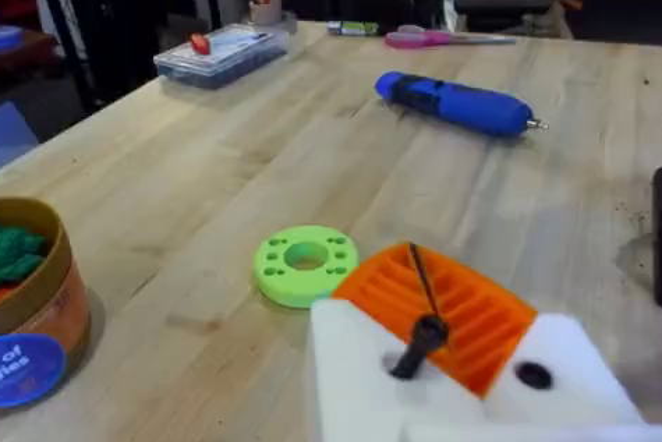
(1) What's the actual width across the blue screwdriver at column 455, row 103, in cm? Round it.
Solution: 4 cm
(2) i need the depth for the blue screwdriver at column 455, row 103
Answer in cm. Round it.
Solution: 60 cm
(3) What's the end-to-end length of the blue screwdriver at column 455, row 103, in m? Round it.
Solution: 0.21 m
